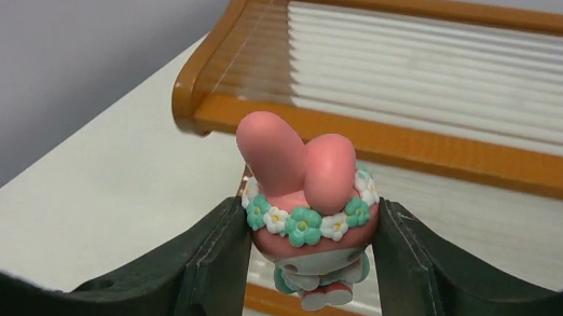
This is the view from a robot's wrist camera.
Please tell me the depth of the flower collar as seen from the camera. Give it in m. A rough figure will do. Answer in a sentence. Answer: In camera coordinates, the flower collar has a depth of 0.12 m.
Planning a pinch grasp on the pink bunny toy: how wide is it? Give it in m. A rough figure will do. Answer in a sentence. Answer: The width across the pink bunny toy works out to 0.04 m.
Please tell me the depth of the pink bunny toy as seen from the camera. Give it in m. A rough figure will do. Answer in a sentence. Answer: The pink bunny toy sits 0.12 m from the camera.
